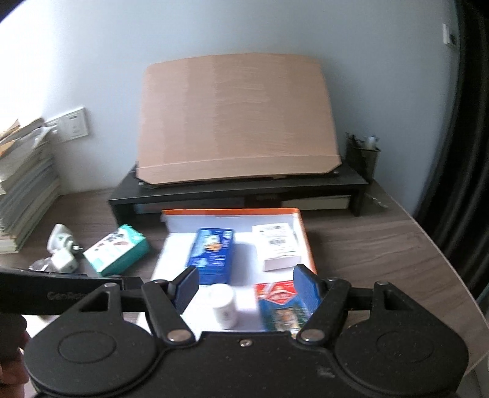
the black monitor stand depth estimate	377 mm.
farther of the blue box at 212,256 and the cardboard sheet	The cardboard sheet.
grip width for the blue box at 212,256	60 mm.
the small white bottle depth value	219 mm.
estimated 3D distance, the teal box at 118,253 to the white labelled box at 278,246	253 mm.
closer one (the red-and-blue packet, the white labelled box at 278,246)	The red-and-blue packet.
